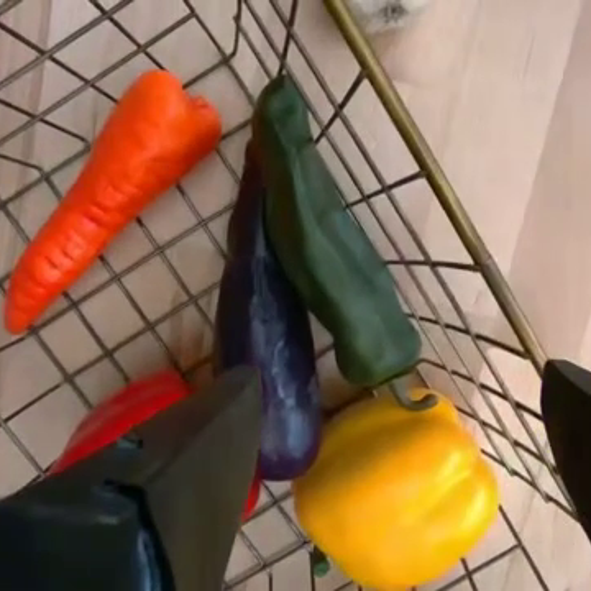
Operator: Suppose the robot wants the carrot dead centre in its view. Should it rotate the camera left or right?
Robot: left
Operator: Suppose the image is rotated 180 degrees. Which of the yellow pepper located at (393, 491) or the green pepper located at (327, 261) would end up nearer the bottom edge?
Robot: the green pepper
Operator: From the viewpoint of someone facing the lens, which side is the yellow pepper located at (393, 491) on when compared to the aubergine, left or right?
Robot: left
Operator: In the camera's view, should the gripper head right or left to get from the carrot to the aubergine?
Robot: right
